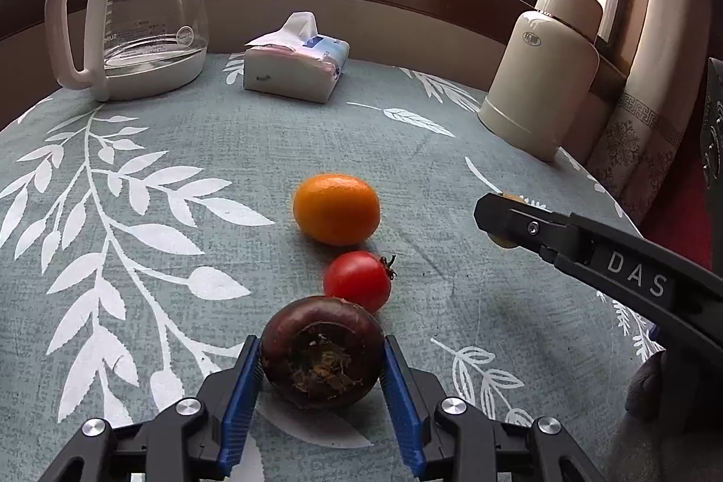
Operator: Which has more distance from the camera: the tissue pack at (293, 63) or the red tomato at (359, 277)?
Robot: The tissue pack is more distant.
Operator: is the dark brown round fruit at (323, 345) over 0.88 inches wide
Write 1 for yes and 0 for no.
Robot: 1
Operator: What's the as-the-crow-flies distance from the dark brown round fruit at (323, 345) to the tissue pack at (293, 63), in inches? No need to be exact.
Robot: Straight line: 11 inches.
